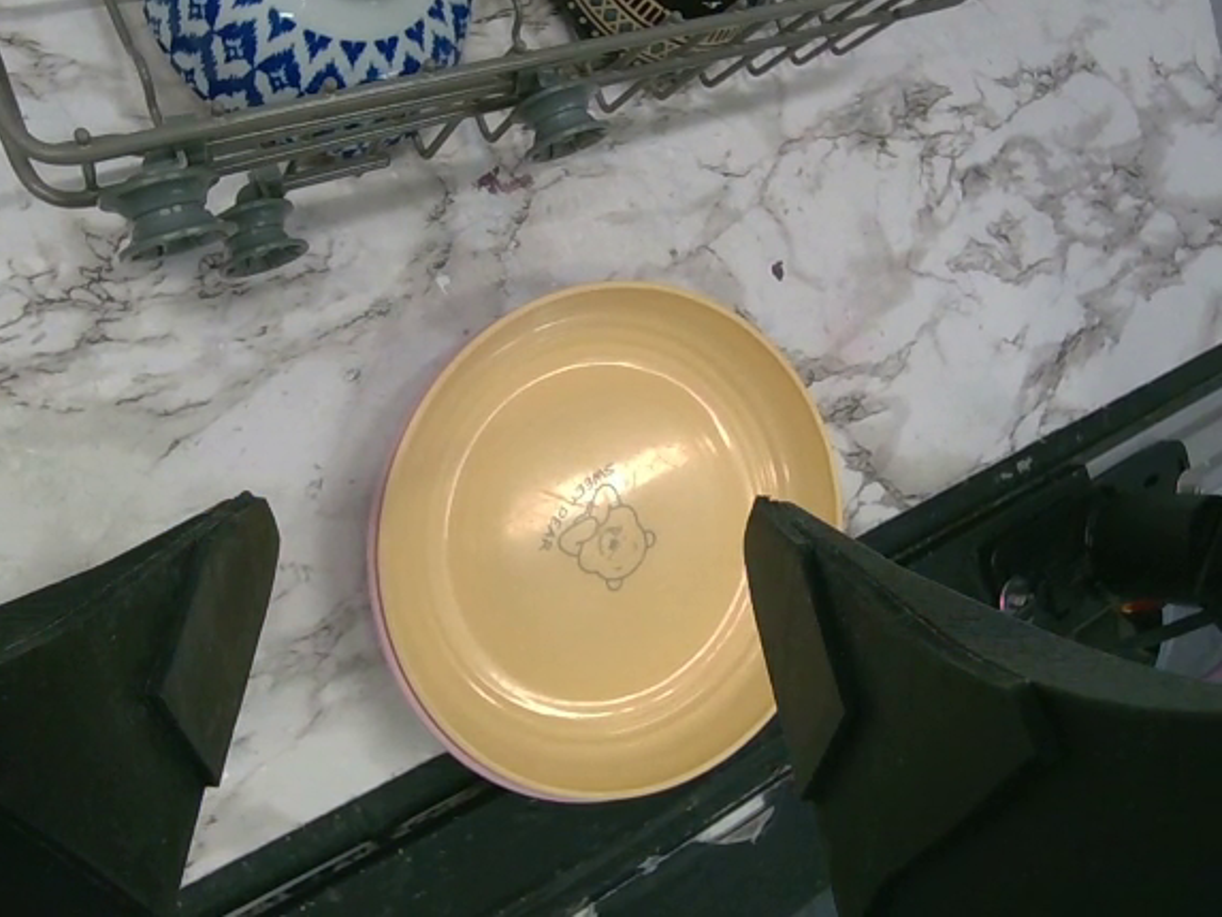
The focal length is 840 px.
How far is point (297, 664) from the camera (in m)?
0.30
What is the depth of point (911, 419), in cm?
44.1
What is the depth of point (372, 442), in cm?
31.7
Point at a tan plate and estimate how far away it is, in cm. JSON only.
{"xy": [579, 470], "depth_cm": 33.9}
